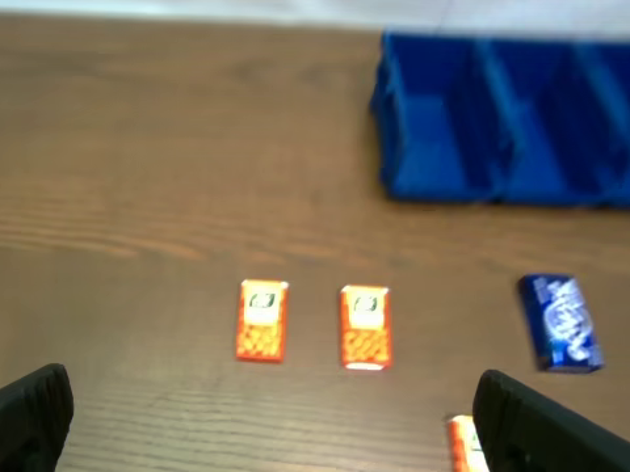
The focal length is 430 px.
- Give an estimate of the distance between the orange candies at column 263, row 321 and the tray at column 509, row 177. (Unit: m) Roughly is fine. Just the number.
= 0.25
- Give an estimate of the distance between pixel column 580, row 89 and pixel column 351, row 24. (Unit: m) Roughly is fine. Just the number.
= 0.27
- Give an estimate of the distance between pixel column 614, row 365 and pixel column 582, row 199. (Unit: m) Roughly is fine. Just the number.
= 0.14
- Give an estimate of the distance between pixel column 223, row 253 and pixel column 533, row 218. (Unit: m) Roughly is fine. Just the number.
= 0.30
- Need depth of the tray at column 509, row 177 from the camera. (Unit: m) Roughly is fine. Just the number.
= 0.39
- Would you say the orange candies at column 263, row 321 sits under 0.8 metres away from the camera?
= Yes
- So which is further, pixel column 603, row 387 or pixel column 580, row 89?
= pixel column 580, row 89
